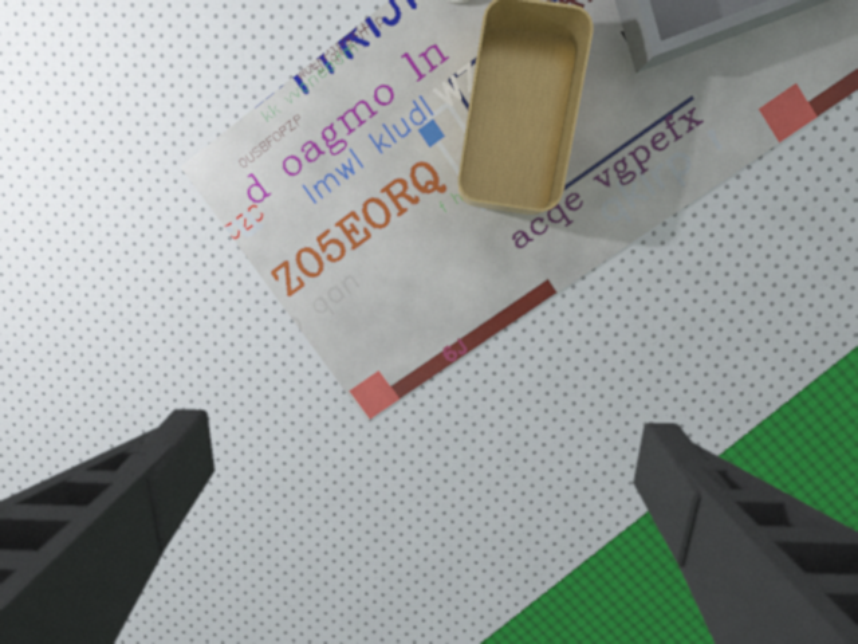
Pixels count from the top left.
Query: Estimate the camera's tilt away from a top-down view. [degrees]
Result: 9
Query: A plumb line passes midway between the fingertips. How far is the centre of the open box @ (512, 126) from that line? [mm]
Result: 143
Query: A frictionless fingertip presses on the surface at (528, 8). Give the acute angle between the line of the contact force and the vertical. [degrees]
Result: 89
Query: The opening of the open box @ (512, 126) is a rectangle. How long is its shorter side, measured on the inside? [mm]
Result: 72
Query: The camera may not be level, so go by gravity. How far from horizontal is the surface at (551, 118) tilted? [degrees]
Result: 0
